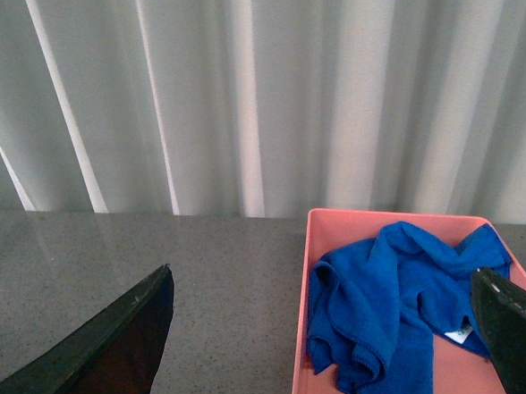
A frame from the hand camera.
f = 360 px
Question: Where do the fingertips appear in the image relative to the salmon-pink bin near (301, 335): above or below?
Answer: Above.

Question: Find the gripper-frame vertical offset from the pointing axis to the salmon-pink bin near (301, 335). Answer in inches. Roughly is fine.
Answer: 8 inches down.

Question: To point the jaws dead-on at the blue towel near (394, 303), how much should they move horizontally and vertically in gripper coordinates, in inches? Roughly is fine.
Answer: 5 inches to the right, then 10 inches down.

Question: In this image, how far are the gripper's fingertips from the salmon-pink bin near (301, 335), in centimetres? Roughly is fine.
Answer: 24 centimetres.

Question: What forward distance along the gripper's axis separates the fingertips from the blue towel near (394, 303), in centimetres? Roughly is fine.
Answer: 22 centimetres.

